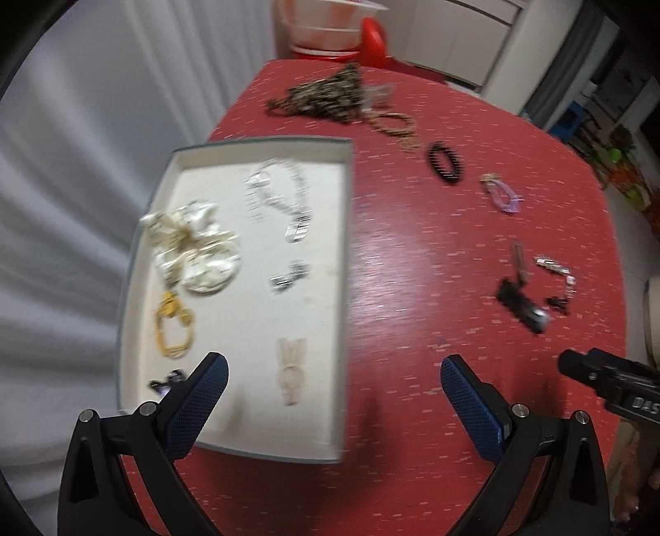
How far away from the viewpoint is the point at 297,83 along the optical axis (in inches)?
12.41

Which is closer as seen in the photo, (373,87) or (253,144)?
(253,144)

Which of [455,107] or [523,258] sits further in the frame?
[455,107]

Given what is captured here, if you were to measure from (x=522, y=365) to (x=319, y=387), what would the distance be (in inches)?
8.40

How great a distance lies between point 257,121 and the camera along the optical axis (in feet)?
0.93

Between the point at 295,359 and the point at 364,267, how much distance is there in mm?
101

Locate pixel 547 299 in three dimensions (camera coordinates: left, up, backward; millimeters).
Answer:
(-259, -23, -227)

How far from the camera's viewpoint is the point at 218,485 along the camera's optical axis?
167 mm

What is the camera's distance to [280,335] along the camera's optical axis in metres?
0.21

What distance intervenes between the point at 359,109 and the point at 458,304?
26.4 centimetres

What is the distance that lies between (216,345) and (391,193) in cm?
22.7

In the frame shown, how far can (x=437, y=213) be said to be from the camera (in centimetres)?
24.9

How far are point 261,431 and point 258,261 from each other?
0.499ft

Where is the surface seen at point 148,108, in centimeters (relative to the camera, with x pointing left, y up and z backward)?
(33.8, 31.7, -29.1)

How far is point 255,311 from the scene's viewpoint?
0.695 ft

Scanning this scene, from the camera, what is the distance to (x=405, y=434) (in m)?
0.19

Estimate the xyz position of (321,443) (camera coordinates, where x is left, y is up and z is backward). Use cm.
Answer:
(1.0, -13.7, -18.4)

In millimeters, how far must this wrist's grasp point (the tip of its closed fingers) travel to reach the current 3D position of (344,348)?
68

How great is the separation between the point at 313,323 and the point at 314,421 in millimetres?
85

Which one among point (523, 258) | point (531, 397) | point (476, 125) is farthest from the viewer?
point (476, 125)

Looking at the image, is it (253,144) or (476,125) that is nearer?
(253,144)

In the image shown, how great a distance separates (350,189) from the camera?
21.8 centimetres

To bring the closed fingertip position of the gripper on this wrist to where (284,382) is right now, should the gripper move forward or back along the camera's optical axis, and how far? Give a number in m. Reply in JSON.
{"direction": "forward", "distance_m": 0.067}

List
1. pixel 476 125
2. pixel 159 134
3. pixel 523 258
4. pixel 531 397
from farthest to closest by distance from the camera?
pixel 159 134, pixel 476 125, pixel 523 258, pixel 531 397

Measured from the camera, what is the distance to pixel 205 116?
1.542ft

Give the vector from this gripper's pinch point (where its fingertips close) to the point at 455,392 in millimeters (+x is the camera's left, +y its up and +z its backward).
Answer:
(-51, -12, 40)

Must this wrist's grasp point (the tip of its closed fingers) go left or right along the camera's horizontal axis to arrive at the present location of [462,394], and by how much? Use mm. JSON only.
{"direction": "right", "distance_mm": 51}
